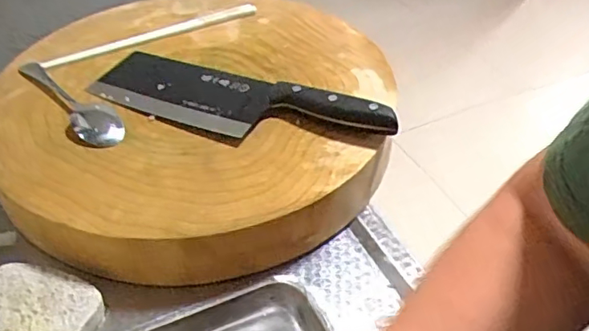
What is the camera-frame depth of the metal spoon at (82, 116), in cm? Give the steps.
Opposite edges: (18, 70), (125, 135)
Real size across the line of sight ≈ 11.4 cm
Size in the image = √((125 - 18)² + (135 - 70)²) = 125 px
Focal length ≈ 560 px
Distance = focal length · real size / size in the image = 560 · 11.4 / 125 = 51.1 cm
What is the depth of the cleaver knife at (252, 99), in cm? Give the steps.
Opposite edges: (102, 75), (395, 134)
Real size across the line of sight ≈ 27.1 cm
Size in the image = √((395 - 102)² + (134 - 75)²) = 299 px
Distance = focal length · real size / size in the image = 560 · 27.1 / 299 = 50.8 cm
